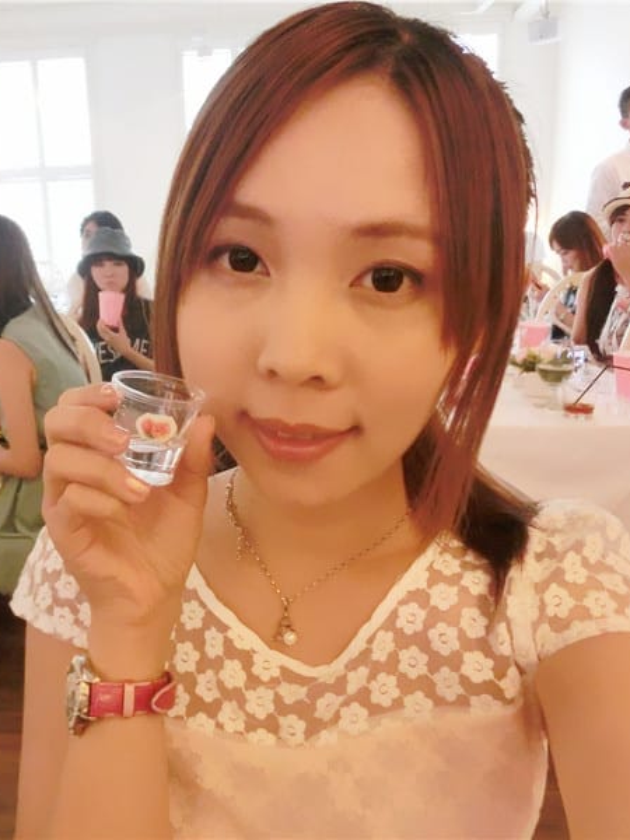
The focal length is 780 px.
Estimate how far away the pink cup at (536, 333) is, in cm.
242.5
